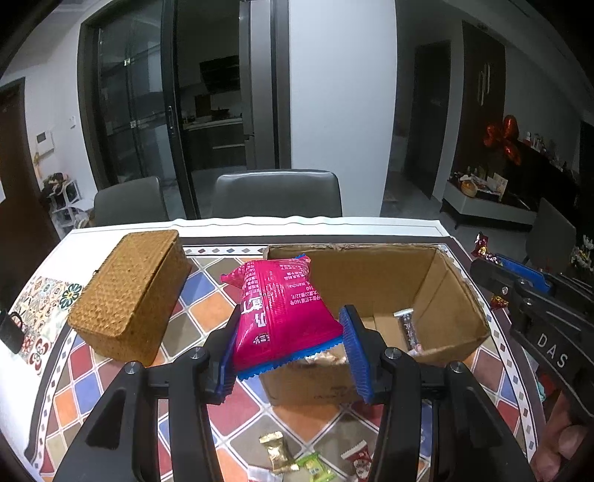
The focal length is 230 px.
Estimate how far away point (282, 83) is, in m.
0.958
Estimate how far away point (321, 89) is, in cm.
97.8
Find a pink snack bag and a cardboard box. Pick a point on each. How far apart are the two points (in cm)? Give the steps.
Pink snack bag: at (285, 322), depth ~ 9.1 cm
Cardboard box: at (382, 280), depth ~ 29.6 cm
Gap across the image ~ 12.6 cm
Depth gap = 29.6 - 9.1 = 20.5 cm
Straight-line distance = sqrt(gap across the image**2 + depth gap**2) = sqrt(12.6**2 + 20.5**2) = 24.1 cm
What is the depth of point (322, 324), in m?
0.097
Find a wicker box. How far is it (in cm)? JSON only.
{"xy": [124, 307], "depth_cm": 25.8}
